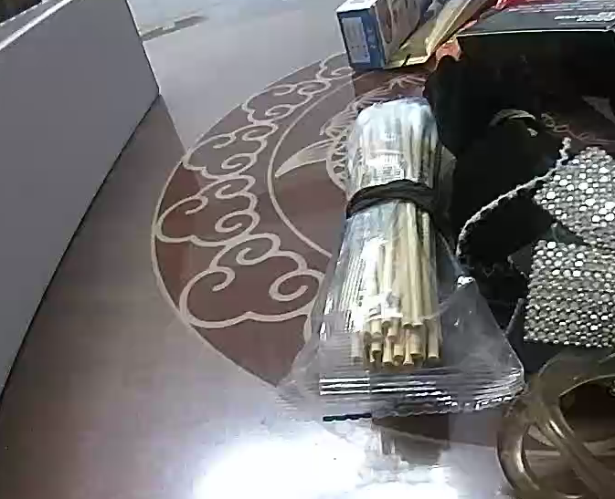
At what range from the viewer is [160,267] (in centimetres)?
23.6

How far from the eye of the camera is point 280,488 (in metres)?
0.14

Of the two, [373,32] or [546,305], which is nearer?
[546,305]

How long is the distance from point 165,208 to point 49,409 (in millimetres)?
117

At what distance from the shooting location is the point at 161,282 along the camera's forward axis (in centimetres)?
22.8

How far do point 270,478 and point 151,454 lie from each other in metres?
0.04

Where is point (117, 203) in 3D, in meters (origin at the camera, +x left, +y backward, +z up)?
(0.104, -0.296, 0.027)

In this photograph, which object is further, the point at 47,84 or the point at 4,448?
the point at 47,84

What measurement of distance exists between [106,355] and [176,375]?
38mm

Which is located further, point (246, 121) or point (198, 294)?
point (246, 121)

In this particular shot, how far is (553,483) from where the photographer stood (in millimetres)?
119

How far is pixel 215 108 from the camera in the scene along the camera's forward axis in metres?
0.36

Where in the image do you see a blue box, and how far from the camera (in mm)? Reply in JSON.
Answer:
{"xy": [385, 7], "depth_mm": 334}

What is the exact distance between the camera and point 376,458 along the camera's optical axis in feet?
0.46

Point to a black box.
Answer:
(583,36)

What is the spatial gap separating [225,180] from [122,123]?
0.404 feet

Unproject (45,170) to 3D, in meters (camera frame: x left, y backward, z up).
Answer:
(0.132, -0.262, 0.044)

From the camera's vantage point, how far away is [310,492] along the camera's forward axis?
0.14 metres

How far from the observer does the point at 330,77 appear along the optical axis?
13.90 inches
